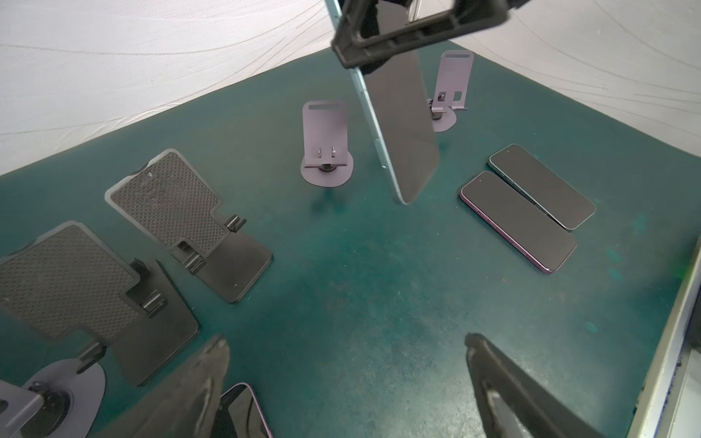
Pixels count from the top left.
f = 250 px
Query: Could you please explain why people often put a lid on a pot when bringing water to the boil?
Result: A lid keeps the heat in, so the water boils sooner and less energy is used.
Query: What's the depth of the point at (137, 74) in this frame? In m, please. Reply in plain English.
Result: Its depth is about 0.413 metres.
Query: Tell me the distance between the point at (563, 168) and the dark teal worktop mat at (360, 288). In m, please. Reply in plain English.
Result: I'd say 0.387 metres.
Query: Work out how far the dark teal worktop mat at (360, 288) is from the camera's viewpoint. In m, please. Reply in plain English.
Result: 0.291 metres.
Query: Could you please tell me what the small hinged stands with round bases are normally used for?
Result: Propping up a phone or tablet
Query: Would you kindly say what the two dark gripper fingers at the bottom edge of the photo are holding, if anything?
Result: Nothing, as far as can be seen
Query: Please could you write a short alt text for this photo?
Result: Phones and folding stands are spread over a teal table while a dark gripper at the top holds a flat device with a light blue edge.
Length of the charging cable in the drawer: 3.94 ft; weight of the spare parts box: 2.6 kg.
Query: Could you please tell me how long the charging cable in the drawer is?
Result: The charging cable in the drawer is 3.94 ft long.
